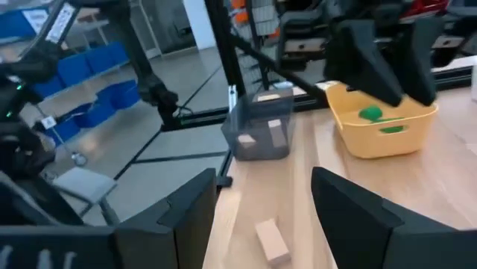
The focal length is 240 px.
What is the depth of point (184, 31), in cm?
475.0
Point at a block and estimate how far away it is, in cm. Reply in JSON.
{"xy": [276, 249], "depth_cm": 31.0}
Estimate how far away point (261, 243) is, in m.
0.329
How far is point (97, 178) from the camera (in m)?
0.777
